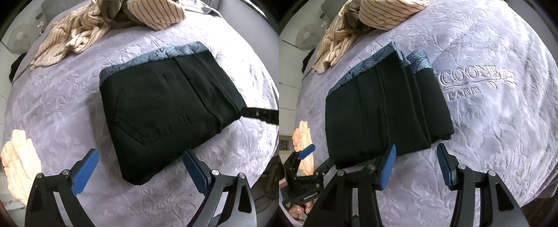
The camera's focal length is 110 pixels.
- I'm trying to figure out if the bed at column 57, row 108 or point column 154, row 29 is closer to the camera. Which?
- the bed at column 57, row 108
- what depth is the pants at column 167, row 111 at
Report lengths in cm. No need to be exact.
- 16 centimetres
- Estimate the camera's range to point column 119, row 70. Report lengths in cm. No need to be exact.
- 18 centimetres
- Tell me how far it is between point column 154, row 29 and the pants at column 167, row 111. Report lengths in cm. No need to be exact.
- 32 centimetres
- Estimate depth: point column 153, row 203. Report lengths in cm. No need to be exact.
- 16 centimetres
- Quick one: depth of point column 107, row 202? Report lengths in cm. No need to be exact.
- 17 centimetres
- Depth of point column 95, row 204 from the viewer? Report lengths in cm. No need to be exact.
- 17 centimetres
